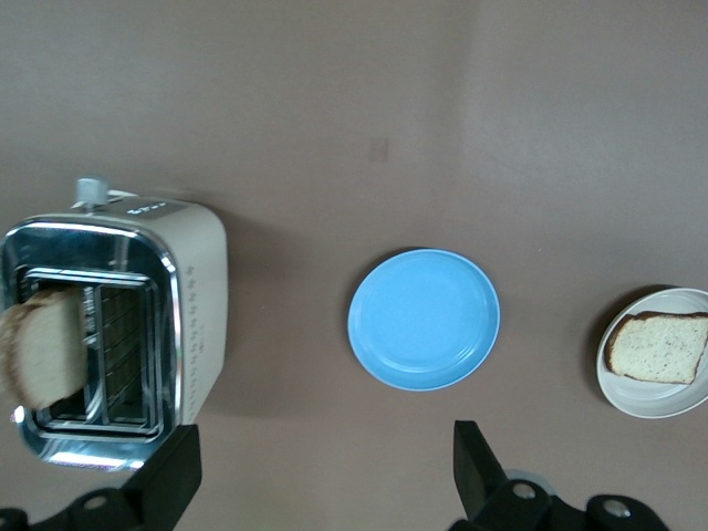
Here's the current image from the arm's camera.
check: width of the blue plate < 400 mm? yep
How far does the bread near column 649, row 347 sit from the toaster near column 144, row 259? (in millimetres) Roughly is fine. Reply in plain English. I'd say 639 mm.
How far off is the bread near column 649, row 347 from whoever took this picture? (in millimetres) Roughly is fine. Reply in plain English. It's 589 mm away.
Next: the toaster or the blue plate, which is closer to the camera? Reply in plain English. The toaster.
